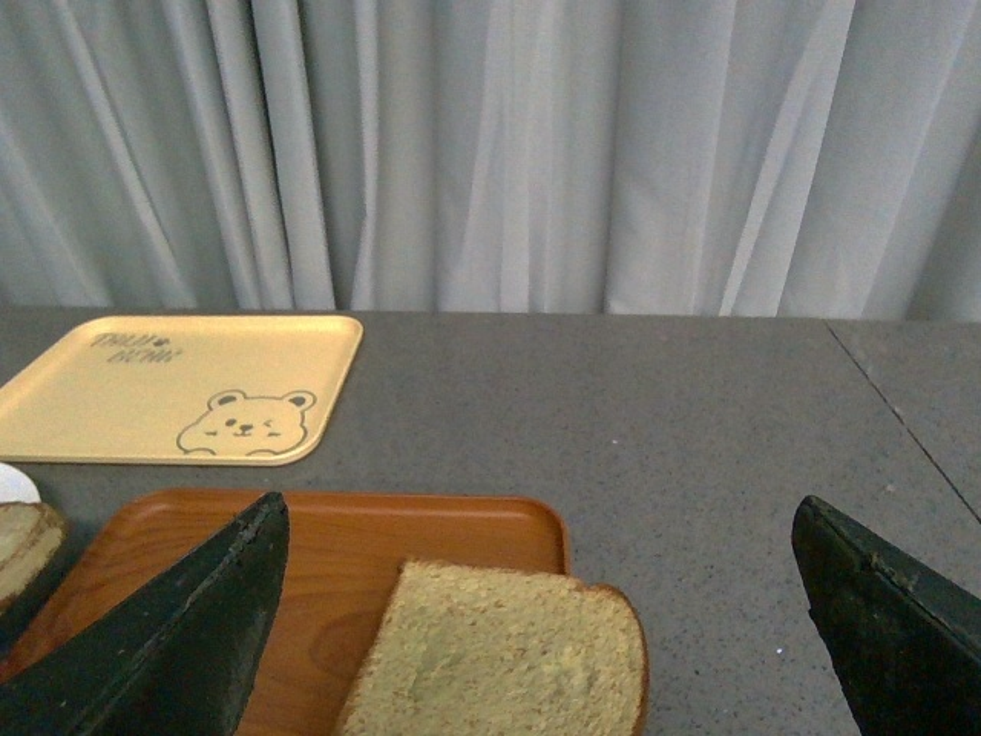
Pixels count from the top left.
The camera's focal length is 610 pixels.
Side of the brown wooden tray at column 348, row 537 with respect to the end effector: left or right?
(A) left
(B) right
(A) left
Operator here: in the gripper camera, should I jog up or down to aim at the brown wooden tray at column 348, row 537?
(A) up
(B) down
(B) down
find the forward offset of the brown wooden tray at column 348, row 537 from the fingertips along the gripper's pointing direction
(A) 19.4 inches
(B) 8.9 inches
(B) 8.9 inches
